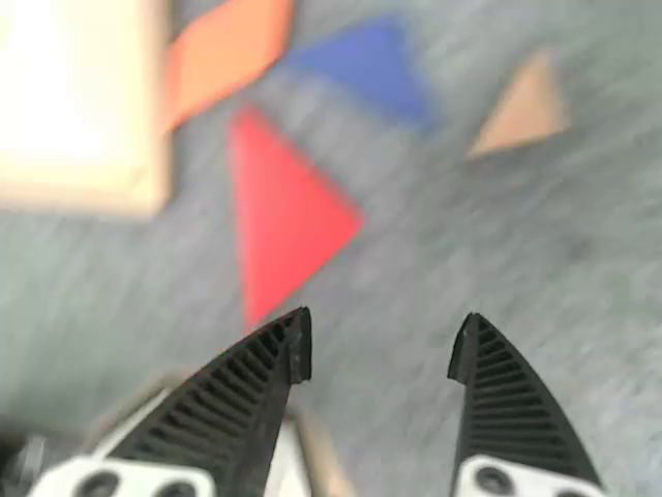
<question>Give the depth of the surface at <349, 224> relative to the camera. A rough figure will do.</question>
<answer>The camera is 0.19 m from the surface at <349, 224>.</answer>
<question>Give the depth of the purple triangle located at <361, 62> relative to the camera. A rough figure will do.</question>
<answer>The camera is 0.17 m from the purple triangle located at <361, 62>.</answer>
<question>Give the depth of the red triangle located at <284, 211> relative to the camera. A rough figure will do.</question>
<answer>The camera is 0.19 m from the red triangle located at <284, 211>.</answer>
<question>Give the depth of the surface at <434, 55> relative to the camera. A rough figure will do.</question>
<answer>The camera is 0.18 m from the surface at <434, 55>.</answer>
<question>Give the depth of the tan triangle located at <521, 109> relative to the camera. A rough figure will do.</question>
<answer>The camera is 0.18 m from the tan triangle located at <521, 109>.</answer>
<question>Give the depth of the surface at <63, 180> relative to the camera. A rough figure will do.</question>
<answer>The camera is 0.18 m from the surface at <63, 180>.</answer>
